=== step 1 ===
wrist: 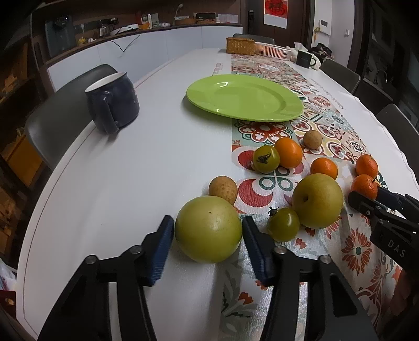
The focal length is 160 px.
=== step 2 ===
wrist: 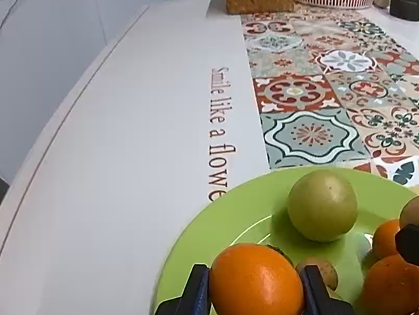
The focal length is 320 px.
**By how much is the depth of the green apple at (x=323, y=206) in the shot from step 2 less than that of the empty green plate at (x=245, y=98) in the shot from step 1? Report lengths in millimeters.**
74 millimeters.

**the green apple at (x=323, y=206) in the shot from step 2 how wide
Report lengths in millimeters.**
Approximately 48 millimeters.

